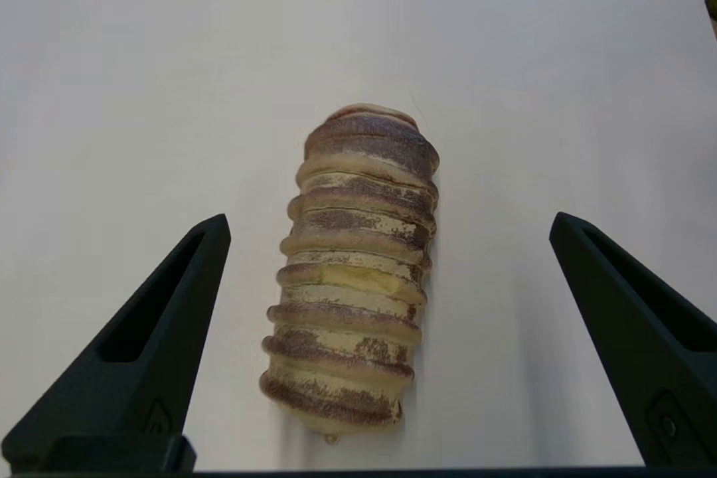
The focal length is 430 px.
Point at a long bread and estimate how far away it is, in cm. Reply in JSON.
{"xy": [350, 278], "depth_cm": 16.7}
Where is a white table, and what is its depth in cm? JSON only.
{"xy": [64, 132], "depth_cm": 24.5}
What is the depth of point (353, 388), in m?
0.158
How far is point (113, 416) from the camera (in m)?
0.064
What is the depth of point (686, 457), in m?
0.072
